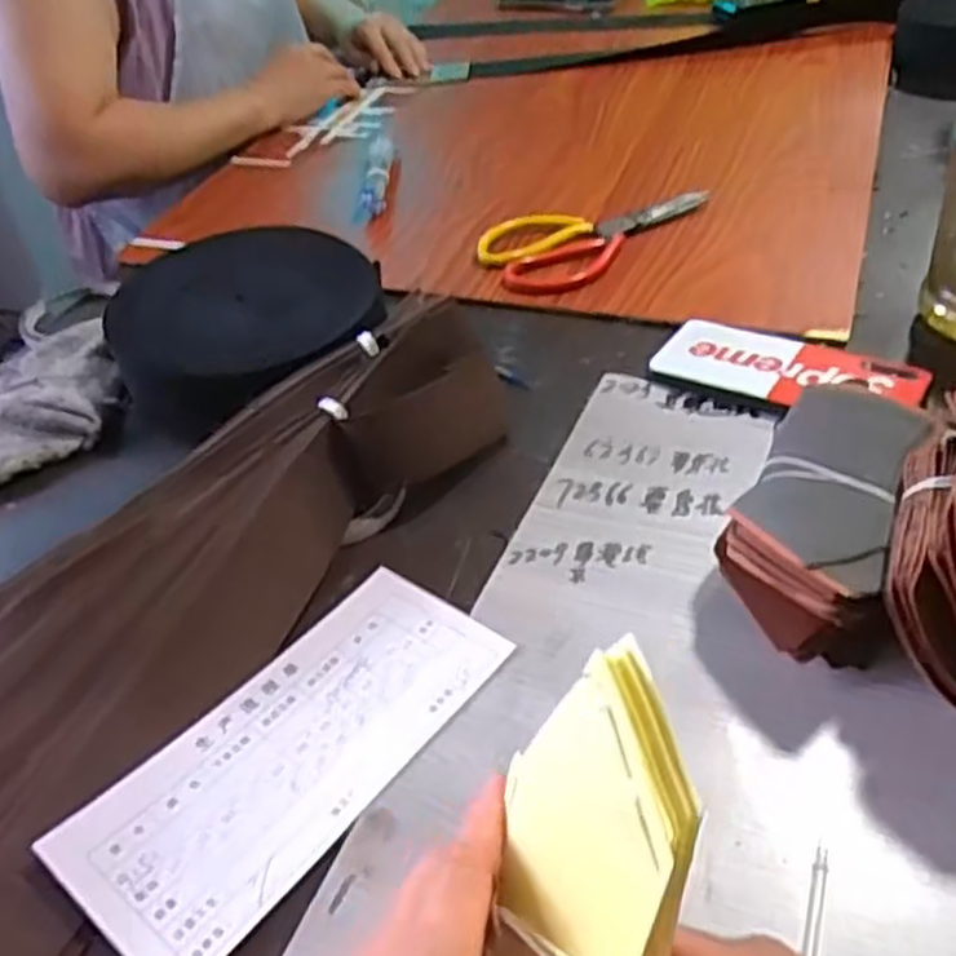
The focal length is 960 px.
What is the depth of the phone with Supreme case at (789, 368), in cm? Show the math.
Edges: (661, 346), (923, 401)
True size across the view ≈ 17.1 cm
Size in the image = √((923 − 661)² + (401 − 346)²) = 268 px
Depth = focal length × true size / size in the image = 960 × 17.1 / 268 = 61.3 cm
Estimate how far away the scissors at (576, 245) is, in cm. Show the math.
Edges: (479, 237), (703, 205)
True size across the view ≈ 18.4 cm
Size in the image = √((703 − 479)² + (237 − 205)²) = 226 px
Depth = focal length × true size / size in the image = 960 × 18.4 / 226 = 78.2 cm
